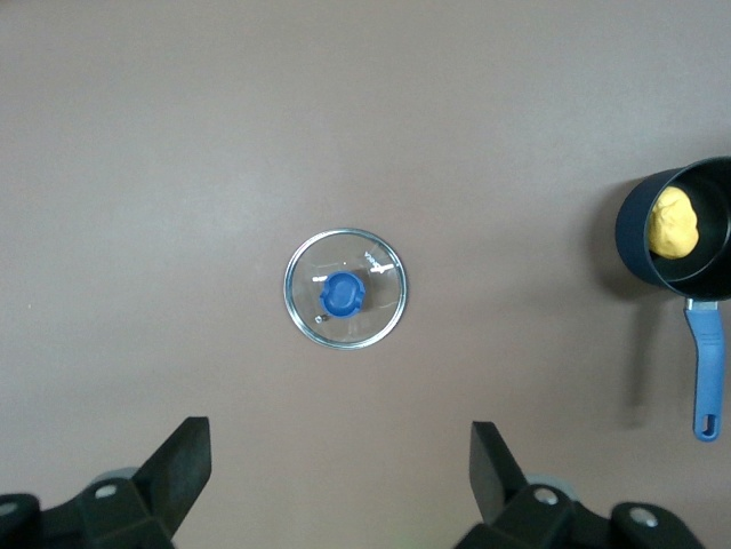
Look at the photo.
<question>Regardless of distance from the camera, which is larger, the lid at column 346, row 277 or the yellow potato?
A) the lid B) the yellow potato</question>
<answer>A</answer>
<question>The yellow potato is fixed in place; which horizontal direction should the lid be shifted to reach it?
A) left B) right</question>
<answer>B</answer>
